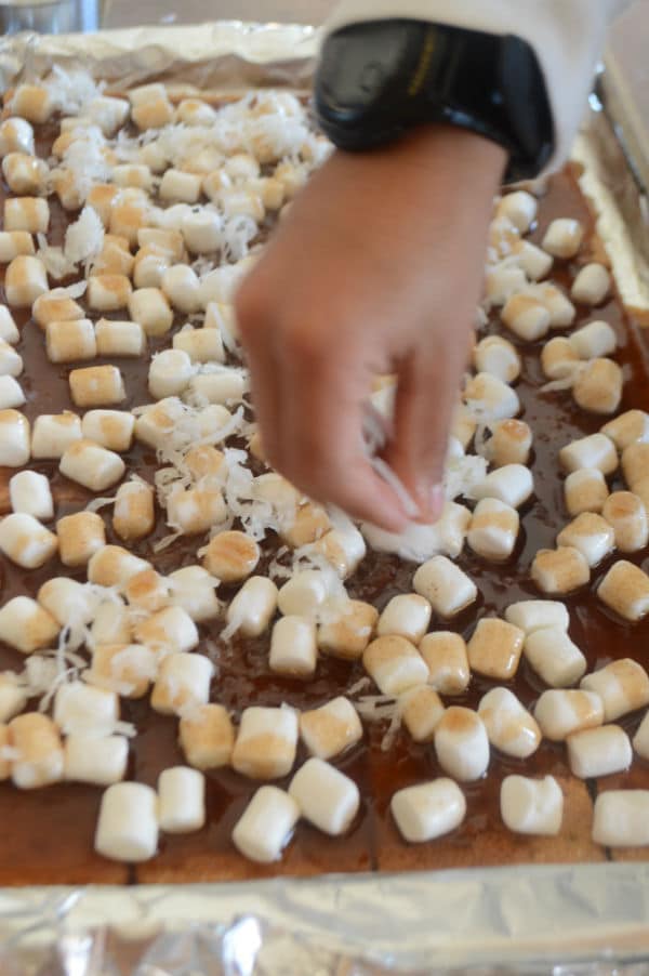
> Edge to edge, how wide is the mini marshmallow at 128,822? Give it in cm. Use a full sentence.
The physical width of the mini marshmallow at 128,822 comes out to 1.0 cm.
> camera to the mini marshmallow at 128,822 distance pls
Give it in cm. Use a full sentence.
The mini marshmallow at 128,822 has a depth from the camera of 26.2 cm.
